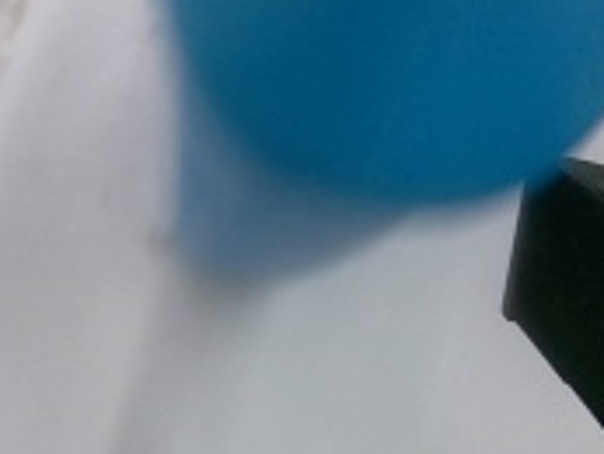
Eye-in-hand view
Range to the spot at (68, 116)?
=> 221 mm
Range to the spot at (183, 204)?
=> 225 mm
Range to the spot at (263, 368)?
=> 226 mm
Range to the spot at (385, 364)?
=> 233 mm
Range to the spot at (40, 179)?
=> 218 mm
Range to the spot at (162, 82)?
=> 227 mm
